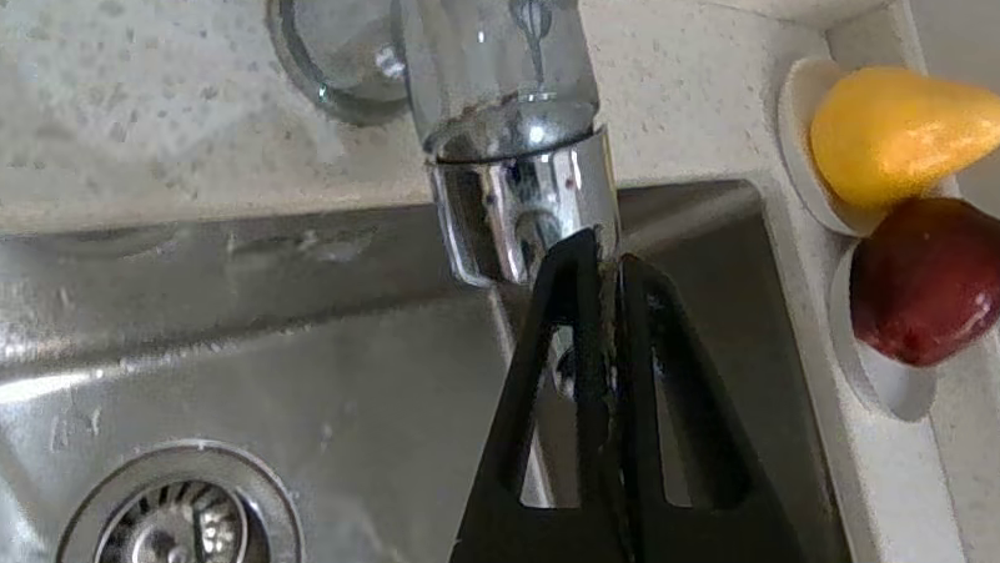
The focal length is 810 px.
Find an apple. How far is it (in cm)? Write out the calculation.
Pixel: (935, 265)
Opposite edges: (893, 357), (969, 204)
Size in the image = √((969 - 893)² + (357 - 204)²) = 171 px
True size ≈ 8.5 cm
Depth = focal length · true size / size in the image = 810 · 8.5 / 171 = 40.3 cm
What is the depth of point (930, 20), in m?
0.474
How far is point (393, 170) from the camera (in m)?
0.223
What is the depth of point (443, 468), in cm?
47.8
